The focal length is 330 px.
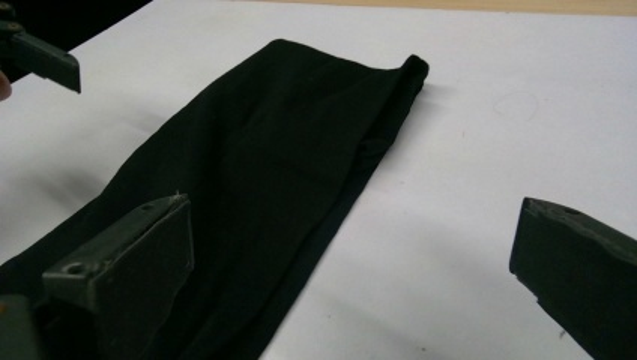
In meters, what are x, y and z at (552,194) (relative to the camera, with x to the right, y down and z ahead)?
(0.134, 0.008, 0.185)

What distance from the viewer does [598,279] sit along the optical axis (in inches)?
2.64

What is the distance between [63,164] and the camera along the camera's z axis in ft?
1.032

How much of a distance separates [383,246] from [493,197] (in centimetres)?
7.2

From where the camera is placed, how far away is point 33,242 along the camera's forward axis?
0.251 metres

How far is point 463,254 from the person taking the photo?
0.174m

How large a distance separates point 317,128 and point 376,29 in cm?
17.3

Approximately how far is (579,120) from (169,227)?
0.256 metres

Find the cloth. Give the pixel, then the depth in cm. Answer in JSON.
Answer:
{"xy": [286, 164], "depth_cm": 24.3}

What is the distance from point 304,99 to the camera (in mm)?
287

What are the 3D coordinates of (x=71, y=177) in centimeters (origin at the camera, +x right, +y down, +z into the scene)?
(-22.5, -0.2, 29.6)

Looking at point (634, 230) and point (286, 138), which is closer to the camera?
point (634, 230)

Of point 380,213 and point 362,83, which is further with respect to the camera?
point 362,83

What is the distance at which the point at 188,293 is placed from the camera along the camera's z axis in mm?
187

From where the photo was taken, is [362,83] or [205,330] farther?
[362,83]

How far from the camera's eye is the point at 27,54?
212 millimetres

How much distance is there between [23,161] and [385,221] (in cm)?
37.5

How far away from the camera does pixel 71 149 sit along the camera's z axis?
332mm
